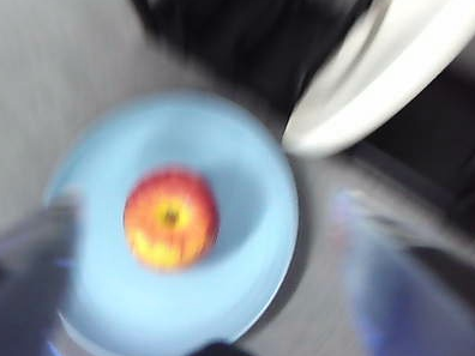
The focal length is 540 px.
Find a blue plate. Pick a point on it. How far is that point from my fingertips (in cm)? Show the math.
Where the fingertips would meet: pixel (210, 203), depth ~ 13.4 cm
Blue plate: pixel (238, 293), depth ~ 38.7 cm
Ahead = object depth - fingertip depth = 38.7 - 13.4 = 25.3 cm
Right of the fingertips ~ 1.9 cm
Down from the fingertips ~ 11.3 cm
Distance = sqrt(ahead**2 + right**2 + down**2) = sqrt(25.3**2 + 1.9**2 + 11.3**2) = 27.8 cm
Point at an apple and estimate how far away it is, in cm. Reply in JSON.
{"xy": [169, 218], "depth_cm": 36.1}
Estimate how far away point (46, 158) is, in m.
0.472
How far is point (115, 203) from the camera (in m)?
0.440
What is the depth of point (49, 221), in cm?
10.8
